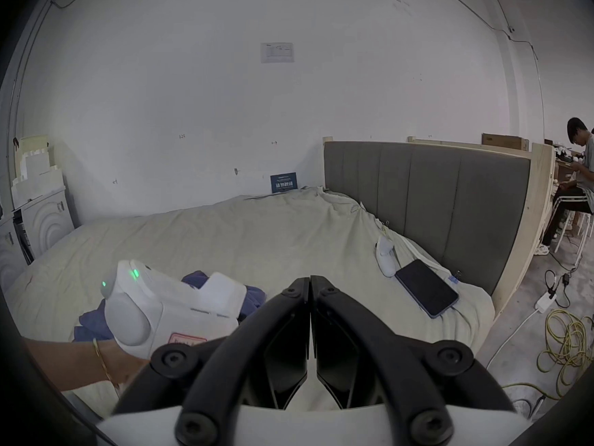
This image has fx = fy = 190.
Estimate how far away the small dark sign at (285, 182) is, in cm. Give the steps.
True span ≈ 17.5 cm
Edges: (271, 184), (296, 181)
Span in the image = √((296 - 271)² + (184 - 181)²) = 25 px
Depth = focal length · true span / span in the image = 190 · 17.5 / 25 = 133.0 cm
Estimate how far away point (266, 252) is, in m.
0.57
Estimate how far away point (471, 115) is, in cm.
178.8
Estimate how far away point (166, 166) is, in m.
1.03
